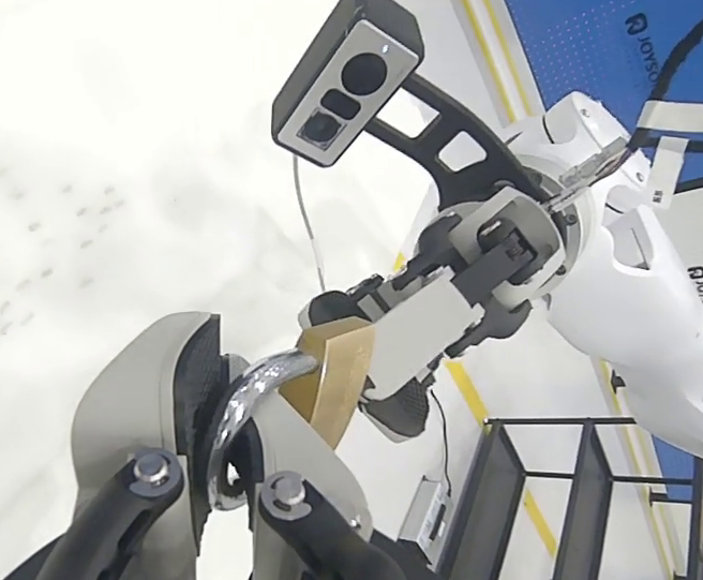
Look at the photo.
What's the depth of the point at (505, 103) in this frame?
281.3 centimetres
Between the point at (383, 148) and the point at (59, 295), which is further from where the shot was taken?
The point at (383, 148)
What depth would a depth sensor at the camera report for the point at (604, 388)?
403.9 centimetres
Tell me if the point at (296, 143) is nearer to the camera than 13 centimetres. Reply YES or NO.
NO
